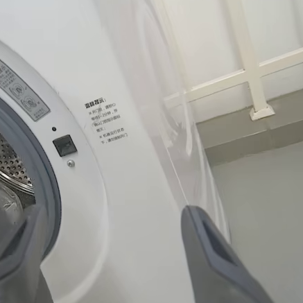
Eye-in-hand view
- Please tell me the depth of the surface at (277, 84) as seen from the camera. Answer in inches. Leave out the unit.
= 44.1
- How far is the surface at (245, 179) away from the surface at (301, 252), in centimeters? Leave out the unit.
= 31.9
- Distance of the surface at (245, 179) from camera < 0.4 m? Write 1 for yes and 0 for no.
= 0
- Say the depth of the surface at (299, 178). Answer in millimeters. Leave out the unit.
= 926
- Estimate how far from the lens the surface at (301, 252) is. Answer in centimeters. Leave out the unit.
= 70.7
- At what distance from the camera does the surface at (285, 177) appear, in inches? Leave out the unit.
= 37.4
